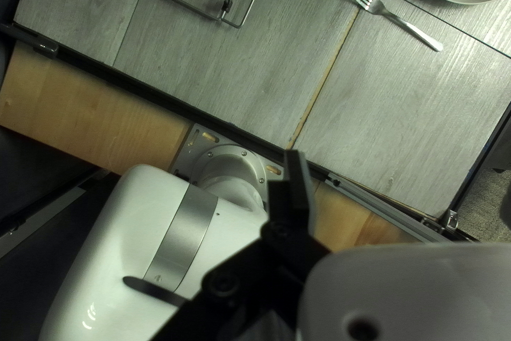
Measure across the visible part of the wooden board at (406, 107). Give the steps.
Real size ≈ 30.0 cm
Opposite edges: (333, 67), (481, 148)
Size in the image = √((481 − 333)² + (148 − 67)²) = 169 px
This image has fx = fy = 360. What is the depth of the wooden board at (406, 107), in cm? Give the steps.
Distance from the camera = focal length × real size ÷ size in the image = 360 × 30.0 ÷ 169 = 63.9 cm
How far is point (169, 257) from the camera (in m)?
0.324
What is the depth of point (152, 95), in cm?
56.7
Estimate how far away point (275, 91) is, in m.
0.586
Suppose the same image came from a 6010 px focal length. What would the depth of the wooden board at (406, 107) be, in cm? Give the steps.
Distance from the camera = focal length × real size ÷ size in the image = 6010 × 30.0 ÷ 169 = 1066.9 cm
